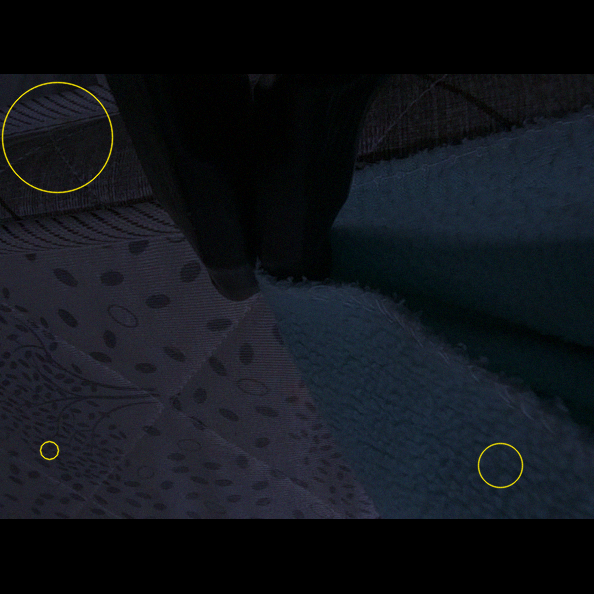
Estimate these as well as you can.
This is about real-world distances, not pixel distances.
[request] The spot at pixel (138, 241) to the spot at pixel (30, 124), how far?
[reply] about 94 mm
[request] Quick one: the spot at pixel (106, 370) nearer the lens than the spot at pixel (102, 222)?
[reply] no
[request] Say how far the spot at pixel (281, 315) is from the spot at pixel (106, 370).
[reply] about 90 mm
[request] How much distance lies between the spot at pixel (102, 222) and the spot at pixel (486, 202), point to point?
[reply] about 104 mm
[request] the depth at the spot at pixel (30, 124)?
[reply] about 157 mm
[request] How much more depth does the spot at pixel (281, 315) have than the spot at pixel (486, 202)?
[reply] about 22 mm
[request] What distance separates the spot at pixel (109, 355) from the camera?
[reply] about 144 mm
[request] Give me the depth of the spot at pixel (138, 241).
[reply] about 115 mm
